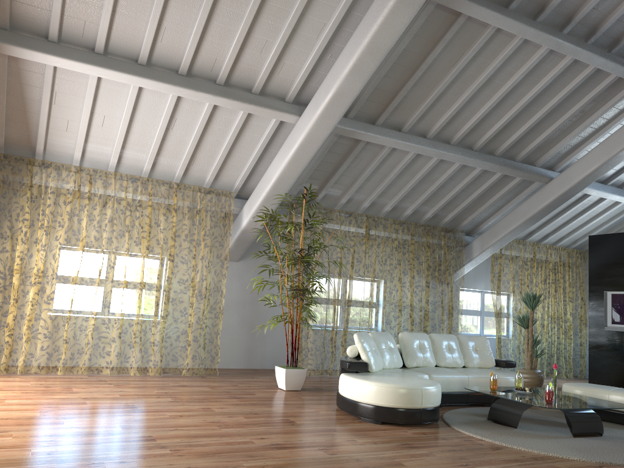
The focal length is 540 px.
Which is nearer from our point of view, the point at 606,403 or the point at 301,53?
the point at 606,403

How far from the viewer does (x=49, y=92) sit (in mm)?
5843

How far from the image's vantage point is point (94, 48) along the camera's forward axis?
5.53 metres

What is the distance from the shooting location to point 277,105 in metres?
6.34

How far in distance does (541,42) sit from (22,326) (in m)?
12.9

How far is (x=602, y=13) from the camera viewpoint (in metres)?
6.08

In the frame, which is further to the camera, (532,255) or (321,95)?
(532,255)

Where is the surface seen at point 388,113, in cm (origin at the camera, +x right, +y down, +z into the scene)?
(97, -153, 688)

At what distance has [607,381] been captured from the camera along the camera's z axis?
8.83 m

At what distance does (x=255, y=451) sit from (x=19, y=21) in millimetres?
4497

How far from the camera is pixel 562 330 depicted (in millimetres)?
21629

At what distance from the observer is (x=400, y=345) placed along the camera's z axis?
6569mm

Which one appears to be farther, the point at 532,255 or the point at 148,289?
the point at 532,255

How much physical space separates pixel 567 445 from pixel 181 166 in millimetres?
5397

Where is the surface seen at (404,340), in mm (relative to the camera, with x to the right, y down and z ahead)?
(1129, 1299, 6563)

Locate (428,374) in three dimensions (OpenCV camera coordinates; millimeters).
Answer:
(1318, 1586, 6102)

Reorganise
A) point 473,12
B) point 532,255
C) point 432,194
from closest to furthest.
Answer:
point 473,12, point 432,194, point 532,255

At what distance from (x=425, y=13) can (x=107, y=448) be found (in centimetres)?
497

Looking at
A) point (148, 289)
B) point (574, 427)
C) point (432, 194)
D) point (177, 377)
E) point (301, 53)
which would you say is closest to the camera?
point (574, 427)

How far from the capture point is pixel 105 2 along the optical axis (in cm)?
505

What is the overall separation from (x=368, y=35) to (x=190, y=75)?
6.76 feet

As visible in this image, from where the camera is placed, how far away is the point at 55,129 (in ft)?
21.0

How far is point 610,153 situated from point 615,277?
2458 millimetres
